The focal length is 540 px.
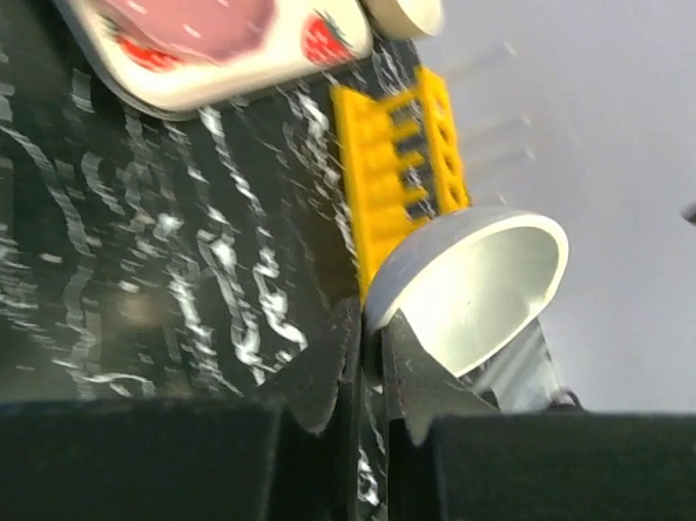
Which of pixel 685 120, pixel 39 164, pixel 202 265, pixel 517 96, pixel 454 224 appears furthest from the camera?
pixel 517 96

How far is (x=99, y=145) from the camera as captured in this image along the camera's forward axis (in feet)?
1.185

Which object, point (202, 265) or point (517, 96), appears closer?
point (202, 265)

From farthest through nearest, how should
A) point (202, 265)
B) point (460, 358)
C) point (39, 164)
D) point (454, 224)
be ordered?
1. point (202, 265)
2. point (39, 164)
3. point (460, 358)
4. point (454, 224)

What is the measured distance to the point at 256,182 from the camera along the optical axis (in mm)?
456

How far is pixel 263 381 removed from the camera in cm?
9.1

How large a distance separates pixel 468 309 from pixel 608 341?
2.365ft

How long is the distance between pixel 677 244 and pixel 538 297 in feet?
2.136

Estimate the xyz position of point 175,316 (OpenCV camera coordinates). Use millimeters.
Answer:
(-118, 38, 376)

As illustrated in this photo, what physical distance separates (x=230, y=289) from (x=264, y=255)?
0.046 metres

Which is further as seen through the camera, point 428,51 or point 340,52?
point 428,51

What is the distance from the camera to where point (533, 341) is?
31.39 inches

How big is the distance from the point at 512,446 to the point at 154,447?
0.025 meters

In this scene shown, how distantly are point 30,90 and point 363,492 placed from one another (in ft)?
1.298

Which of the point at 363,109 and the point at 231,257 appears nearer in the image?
the point at 231,257

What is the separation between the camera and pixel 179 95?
15.79 inches

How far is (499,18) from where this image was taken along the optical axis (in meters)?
0.707

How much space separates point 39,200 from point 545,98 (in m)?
0.620

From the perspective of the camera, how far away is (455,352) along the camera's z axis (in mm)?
158

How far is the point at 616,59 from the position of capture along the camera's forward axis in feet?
2.118

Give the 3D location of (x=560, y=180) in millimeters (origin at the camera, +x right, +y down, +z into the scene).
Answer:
(299, -112, 734)

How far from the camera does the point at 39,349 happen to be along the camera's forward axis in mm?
310

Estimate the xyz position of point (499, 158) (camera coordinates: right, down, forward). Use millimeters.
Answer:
(223, -149, 771)
